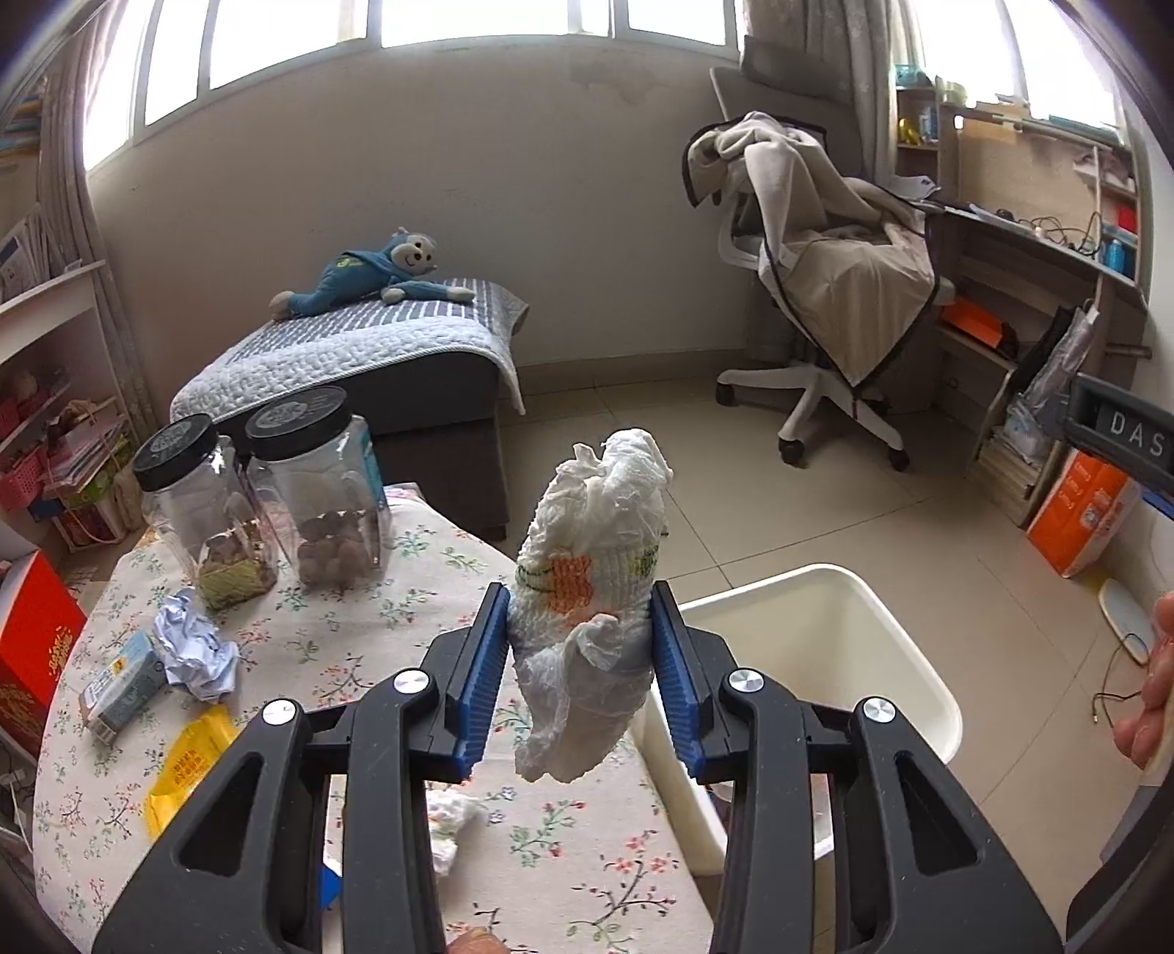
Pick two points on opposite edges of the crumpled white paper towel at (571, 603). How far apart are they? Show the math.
Actual size ≈ 3.3 cm
Edge pixels: (512, 597), (649, 611)
Size in the image = sqrt((649 - 512)^2 + (611 - 597)^2) = 138 px
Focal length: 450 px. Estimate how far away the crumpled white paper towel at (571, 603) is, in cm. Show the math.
Depth = focal length * actual size / size in the image = 450 * 3.3 / 138 = 10.8 cm
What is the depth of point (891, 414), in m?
1.199
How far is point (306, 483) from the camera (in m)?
0.298
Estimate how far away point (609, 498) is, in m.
0.102
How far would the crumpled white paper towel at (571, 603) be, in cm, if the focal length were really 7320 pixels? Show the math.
Depth = focal length * actual size / size in the image = 7320 * 3.3 / 138 = 175.0 cm
